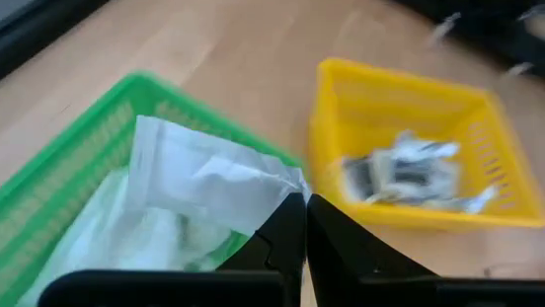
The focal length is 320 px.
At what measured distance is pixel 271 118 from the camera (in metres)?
0.26

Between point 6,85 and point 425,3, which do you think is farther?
point 425,3

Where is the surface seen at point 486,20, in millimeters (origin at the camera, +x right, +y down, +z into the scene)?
(261, -163, 392)

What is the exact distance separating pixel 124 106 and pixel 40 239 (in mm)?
84

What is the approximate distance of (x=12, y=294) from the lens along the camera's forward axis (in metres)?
0.15

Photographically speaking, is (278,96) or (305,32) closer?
(278,96)

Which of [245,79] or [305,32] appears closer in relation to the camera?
[245,79]

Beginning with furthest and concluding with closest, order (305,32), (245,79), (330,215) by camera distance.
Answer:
1. (305,32)
2. (245,79)
3. (330,215)

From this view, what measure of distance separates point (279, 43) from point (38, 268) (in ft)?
0.84

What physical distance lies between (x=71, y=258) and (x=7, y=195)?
48mm

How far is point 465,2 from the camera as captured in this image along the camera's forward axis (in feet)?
1.31

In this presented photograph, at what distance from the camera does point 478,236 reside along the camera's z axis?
0.871 ft

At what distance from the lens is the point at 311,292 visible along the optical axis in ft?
0.67

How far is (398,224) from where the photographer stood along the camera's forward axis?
233mm

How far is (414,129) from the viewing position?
285 millimetres

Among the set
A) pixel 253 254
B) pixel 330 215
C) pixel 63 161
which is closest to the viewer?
pixel 253 254

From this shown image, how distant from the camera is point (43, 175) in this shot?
14.7cm

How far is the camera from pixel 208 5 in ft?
1.01

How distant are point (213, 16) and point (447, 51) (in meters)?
0.28

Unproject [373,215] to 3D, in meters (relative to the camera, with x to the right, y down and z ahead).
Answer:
(0.063, 0.039, 0.201)

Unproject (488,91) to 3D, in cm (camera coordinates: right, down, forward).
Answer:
(25.2, -7.3, 37.6)

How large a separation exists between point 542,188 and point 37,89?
44.9cm

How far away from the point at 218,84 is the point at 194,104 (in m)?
0.09
